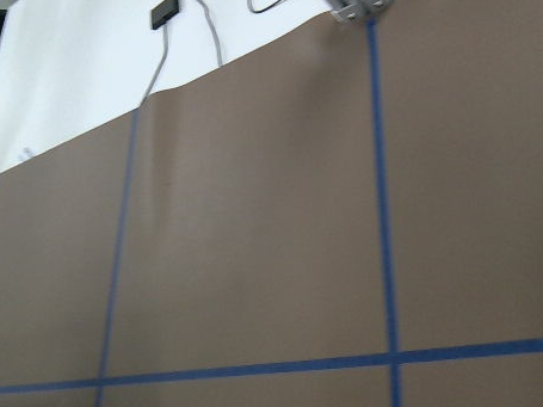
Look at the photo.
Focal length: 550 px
Camera-to-pixel (60,346) range in centimetres? Leave out the unit.

74.1

Camera-to-pixel (446,2) range in centimetres? Leave out the unit.

55.2

Camera-to-pixel (189,339) range in centimetres? Leave out the unit.

61.3

Camera-to-pixel (289,393) range in centimetres? Leave out the unit.

51.9

Camera-to-pixel (0,115) range in centimetres? Leave out the unit.

132.8

Camera-to-pixel (143,134) range in centimetres? Leave out the unit.

78.1

Depth to pixel (16,345), please. (in centimetres) Leave out the unit.

80.2

